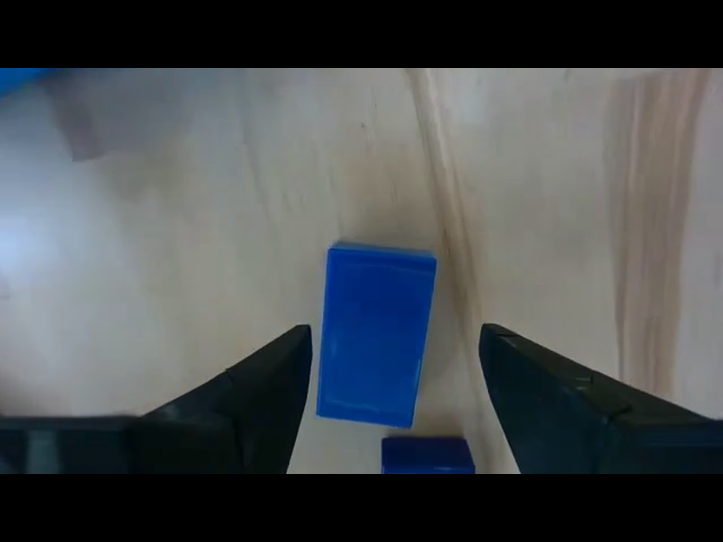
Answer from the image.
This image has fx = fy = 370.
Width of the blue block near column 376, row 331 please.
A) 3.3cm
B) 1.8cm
A

